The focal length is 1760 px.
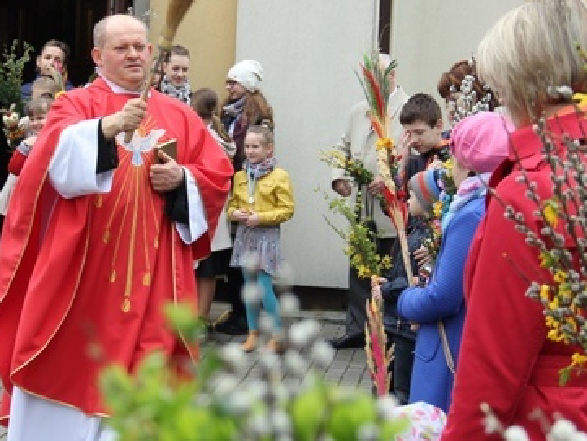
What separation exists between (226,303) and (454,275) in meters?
9.35

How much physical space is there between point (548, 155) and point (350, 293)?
9.58 meters

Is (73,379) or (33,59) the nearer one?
(73,379)

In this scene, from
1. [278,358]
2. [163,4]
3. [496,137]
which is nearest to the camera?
[278,358]

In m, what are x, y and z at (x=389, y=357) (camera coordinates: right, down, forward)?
(0.32, 0.46, 5.89)

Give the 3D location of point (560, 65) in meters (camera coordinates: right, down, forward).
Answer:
(0.53, -0.31, 3.54)

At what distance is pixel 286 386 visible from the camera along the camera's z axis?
1.14m

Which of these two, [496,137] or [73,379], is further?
[73,379]

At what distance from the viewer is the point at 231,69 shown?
1377 centimetres

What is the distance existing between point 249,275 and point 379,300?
4.54 meters

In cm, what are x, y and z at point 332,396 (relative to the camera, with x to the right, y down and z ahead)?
(2, 11, 106)

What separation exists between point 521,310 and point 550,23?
60 centimetres

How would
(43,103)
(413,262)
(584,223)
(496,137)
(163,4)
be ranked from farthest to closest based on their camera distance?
(163,4)
(43,103)
(413,262)
(496,137)
(584,223)

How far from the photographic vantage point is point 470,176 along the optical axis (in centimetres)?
509

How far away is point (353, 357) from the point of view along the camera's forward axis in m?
12.3

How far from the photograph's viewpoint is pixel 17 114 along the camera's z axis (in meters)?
13.1

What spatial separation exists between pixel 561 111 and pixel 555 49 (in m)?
0.13

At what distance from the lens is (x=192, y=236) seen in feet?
23.9

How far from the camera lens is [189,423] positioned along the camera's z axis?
100 cm

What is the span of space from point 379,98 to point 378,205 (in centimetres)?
454

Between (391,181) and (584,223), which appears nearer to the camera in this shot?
(584,223)

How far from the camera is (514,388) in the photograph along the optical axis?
3.40 metres

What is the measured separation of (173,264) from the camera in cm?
725
